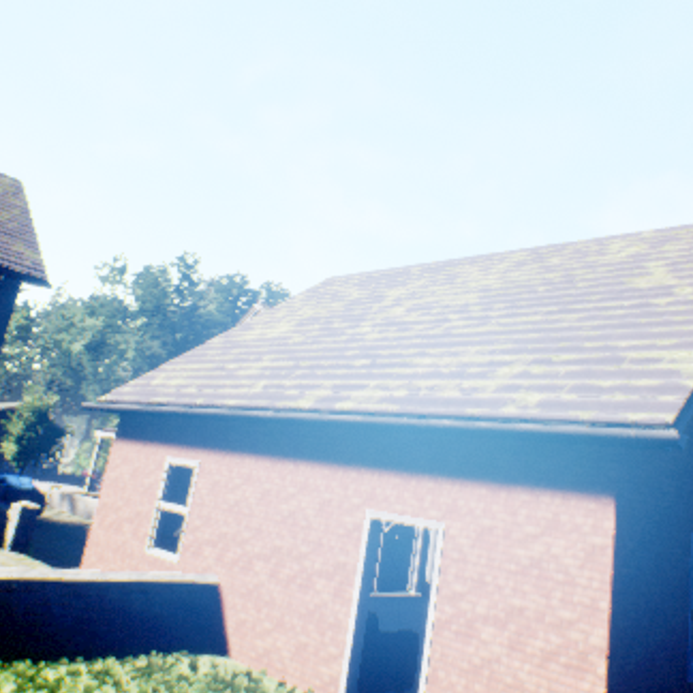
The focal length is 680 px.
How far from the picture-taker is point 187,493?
586 inches

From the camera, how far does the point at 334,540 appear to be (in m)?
9.03

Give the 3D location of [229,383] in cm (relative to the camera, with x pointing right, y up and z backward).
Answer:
(-196, -63, -1212)

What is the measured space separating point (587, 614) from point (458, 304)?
21.1 ft

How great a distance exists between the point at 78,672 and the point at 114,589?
1.57 m

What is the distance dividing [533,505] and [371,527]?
7.67ft

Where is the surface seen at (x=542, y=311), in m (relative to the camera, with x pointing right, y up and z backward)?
(3.00, 0.54, -10.15)

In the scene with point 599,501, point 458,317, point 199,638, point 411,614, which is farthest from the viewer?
point 411,614

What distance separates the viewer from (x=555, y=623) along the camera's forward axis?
668cm

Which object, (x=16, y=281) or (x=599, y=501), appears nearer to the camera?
(x=599, y=501)

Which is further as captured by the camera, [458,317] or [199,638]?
[458,317]

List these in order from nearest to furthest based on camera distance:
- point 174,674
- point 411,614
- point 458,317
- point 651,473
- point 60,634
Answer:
point 651,473, point 174,674, point 60,634, point 458,317, point 411,614

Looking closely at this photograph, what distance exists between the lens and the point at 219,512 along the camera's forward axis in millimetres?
10909

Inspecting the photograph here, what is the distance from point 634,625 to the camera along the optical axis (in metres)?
6.71

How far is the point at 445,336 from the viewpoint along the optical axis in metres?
10.6

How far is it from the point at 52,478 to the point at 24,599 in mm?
67061

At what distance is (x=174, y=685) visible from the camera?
794cm

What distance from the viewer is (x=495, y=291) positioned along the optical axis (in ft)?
39.4

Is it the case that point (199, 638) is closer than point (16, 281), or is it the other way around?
point (199, 638)

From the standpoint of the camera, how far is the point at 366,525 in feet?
28.5

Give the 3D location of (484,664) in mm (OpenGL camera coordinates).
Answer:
(1438, -3218, -7116)

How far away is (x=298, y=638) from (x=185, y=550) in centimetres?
298

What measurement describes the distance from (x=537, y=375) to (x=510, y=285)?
4344 mm
